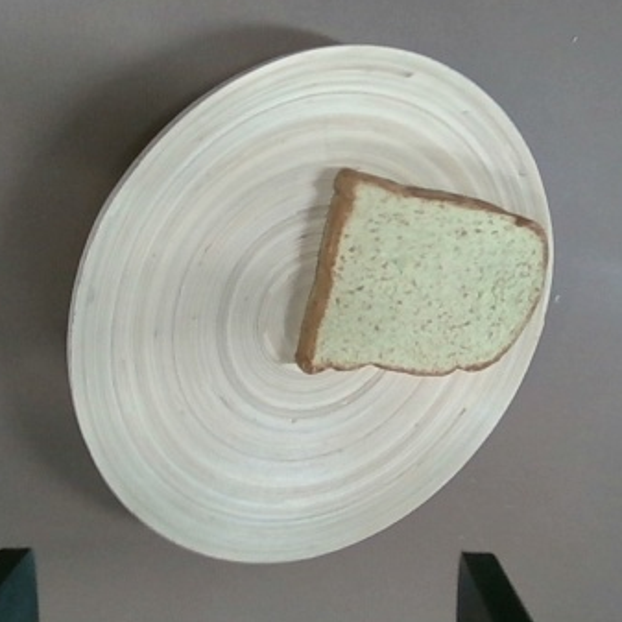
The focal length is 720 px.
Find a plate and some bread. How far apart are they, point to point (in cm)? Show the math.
Plate: pixel (251, 458), depth ≈ 43.7 cm
Bread: pixel (427, 287), depth ≈ 42.3 cm
Offset across the image ≈ 14.7 cm
Depth offset = 43.7 - 42.3 = 1.4 cm
Distance = √(offset across the image² + depth offset²) = √(14.7² + 1.4²) = 14.8 cm
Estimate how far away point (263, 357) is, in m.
0.424
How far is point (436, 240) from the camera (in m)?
0.413
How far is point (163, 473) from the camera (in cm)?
39.8
